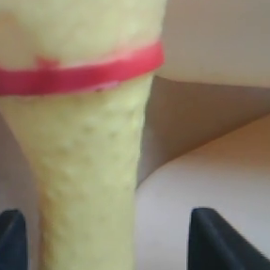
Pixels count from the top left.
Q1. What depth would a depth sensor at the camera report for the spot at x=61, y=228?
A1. 112 millimetres.

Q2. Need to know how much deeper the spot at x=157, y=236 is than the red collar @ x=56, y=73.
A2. 71 millimetres.

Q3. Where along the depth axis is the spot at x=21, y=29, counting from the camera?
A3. 82 millimetres.

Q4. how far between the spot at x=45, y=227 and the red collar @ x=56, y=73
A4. 45 millimetres.

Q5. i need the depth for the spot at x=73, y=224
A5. 111 millimetres.

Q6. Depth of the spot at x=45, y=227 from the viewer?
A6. 116 millimetres.

